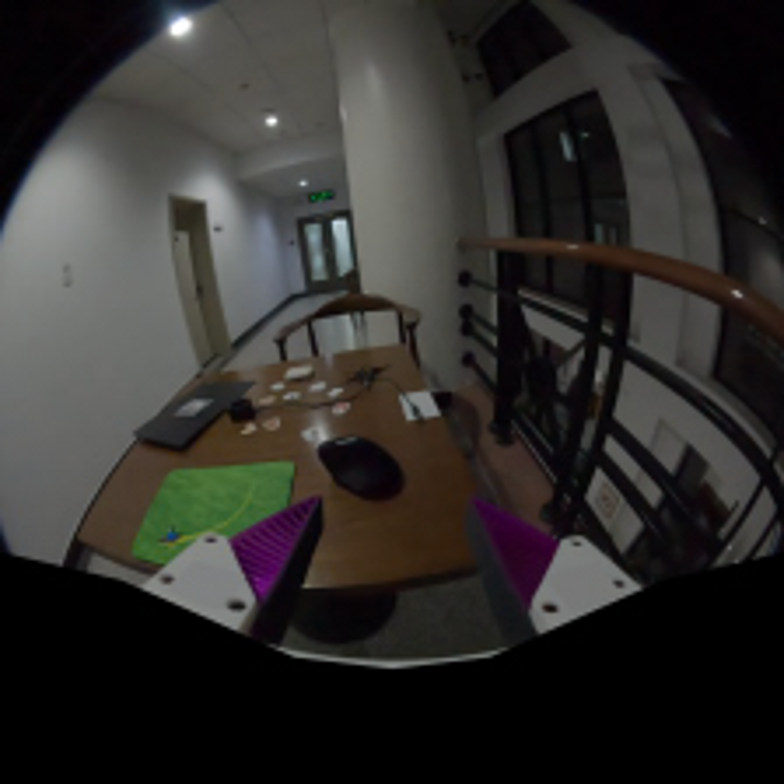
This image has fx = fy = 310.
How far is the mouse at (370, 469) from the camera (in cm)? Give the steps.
True size ≈ 9.6 cm
Edges: (327, 469), (400, 469)
Size in pixels = 400 − 327 = 73 px
Distance = focal length × true size ÷ size in pixels = 310 × 9.6 ÷ 73 = 40.8 cm
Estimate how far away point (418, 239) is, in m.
1.485
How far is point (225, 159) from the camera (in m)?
2.858
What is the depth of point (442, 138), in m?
1.211
